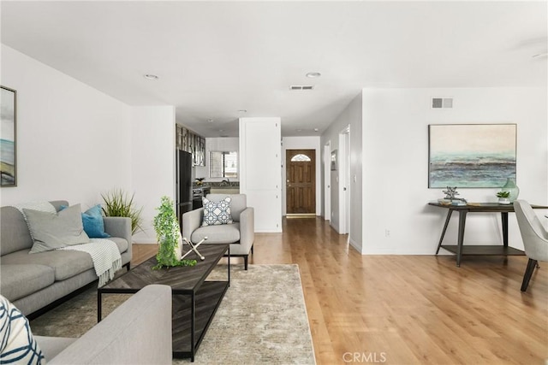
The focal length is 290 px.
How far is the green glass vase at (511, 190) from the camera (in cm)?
404.3
